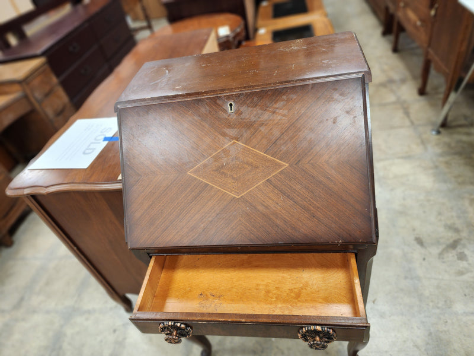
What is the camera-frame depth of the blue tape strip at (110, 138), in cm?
127.9
